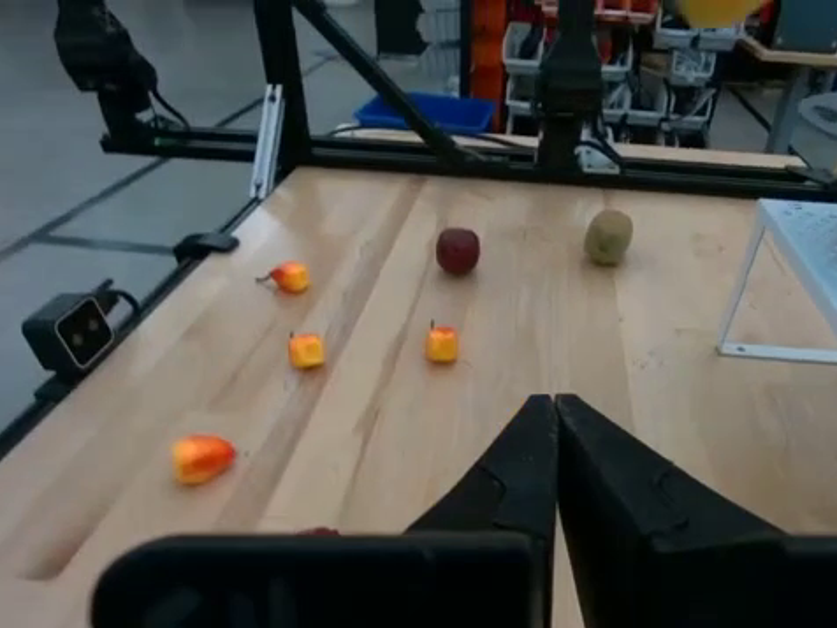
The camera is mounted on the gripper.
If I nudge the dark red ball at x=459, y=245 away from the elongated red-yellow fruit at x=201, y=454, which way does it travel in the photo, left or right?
Right
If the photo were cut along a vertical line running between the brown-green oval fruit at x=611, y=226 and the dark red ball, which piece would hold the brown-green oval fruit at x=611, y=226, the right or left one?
Right
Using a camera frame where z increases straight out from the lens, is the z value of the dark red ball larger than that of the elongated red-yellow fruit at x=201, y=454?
Yes
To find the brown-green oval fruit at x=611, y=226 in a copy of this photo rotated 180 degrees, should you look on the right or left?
Left
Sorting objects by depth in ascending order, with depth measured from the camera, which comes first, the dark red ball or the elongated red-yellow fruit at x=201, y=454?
The elongated red-yellow fruit
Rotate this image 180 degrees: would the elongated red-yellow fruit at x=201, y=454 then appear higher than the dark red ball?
Yes
